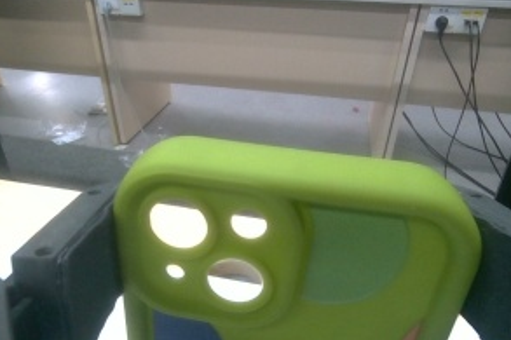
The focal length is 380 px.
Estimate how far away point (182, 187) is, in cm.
8.0
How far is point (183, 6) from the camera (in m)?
1.39
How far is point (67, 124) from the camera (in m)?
1.93
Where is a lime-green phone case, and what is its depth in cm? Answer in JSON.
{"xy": [300, 251], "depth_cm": 8.0}
